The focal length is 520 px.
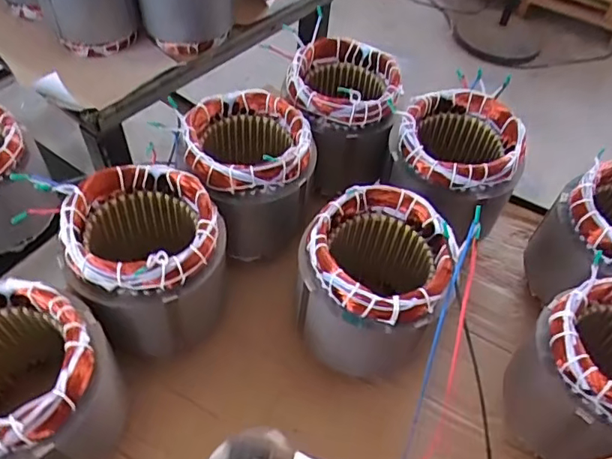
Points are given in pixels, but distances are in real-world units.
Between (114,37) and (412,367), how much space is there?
674 mm

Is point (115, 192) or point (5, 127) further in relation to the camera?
point (5, 127)

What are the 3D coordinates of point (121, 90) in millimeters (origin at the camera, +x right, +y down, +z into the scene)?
(-308, -232, 874)

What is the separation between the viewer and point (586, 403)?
438 mm

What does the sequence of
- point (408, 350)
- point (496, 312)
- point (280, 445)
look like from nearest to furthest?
point (280, 445) → point (408, 350) → point (496, 312)

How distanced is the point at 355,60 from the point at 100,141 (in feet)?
1.299

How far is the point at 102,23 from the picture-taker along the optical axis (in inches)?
32.06

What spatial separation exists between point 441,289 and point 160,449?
0.317 meters

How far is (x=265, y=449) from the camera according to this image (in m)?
0.324

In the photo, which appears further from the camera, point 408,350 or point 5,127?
point 5,127

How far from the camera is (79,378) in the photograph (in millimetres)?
405

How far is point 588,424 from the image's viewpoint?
428mm

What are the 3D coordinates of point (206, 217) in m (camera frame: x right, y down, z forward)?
(-0.093, -0.011, 0.493)

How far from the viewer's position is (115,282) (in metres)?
0.448

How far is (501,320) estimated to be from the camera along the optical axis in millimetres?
625

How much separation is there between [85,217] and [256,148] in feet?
0.740

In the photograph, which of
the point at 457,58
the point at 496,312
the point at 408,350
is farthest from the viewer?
the point at 457,58

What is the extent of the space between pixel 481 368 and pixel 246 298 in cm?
28.0

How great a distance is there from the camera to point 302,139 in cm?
56.7

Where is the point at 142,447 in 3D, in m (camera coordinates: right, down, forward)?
(-0.161, 0.214, 0.515)

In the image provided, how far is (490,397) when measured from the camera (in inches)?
22.26

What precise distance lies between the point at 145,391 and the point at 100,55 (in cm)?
56.6

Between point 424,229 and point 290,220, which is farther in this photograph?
point 290,220
